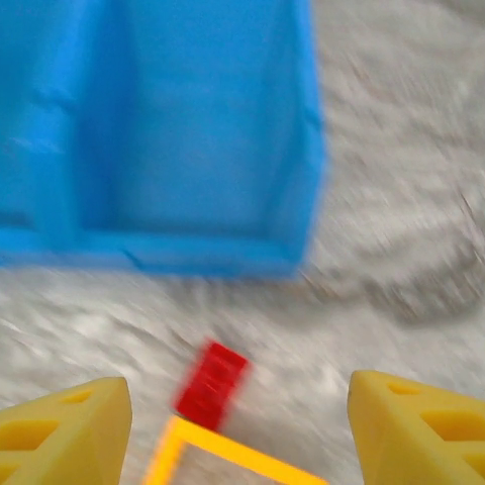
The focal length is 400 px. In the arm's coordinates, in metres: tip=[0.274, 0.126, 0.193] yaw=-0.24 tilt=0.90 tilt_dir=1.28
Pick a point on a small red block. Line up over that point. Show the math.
Small red block: pixel (203, 401)
Going straight down, the gripper lands at: (222, 418)
Offset right in the picture ≈ -0.011 m
Offset up in the picture ≈ 0.010 m
Picture right, in the arm's axes = (cos(yaw), sin(yaw)) = (cos(-0.24), sin(-0.24)) = (0.971, -0.238)
Picture up, in the arm's axes = (-sin(yaw), cos(yaw)) = (0.238, 0.971)
Move = offset right × picture right + offset up × picture up = -0.011 × (0.971, -0.238) + 0.010 × (0.238, 0.971) = (-0.008, 0.012) m
Target = tip + move = (0.274, 0.126) + (-0.008, 0.012) = (0.266, 0.138) m
Length of the move = √((-0.008)² + 0.012²) = 0.014 m
Already lined up (within 0.02 m)? 0.014 < 0.02, so yes
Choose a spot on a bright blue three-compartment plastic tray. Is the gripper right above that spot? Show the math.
Bright blue three-compartment plastic tray: pixel (142, 135)
Going straight down, the gripper lands at: (222, 418)
Offset right in the picture ≈ -0.068 m
Offset up in the picture ≈ 0.226 m
Picture right, in the arm's axes = (cos(yaw), sin(yaw)) = (cos(-0.24), sin(-0.24)) = (0.971, -0.238)
Picture up, in the arm's axes = (-sin(yaw), cos(yaw)) = (0.238, 0.971)
Move = offset right × picture right + offset up × picture up = -0.068 × (0.971, -0.238) + 0.226 × (0.238, 0.971) = (-0.012, 0.236) m
Target = tip + move = (0.274, 0.126) + (-0.012, 0.236) = (0.262, 0.362) m
Length of the move = √((-0.012)² + 0.236²) = 0.236 m
Lined up (within 0.02 m)? 0.236 ≥ 0.02, so no
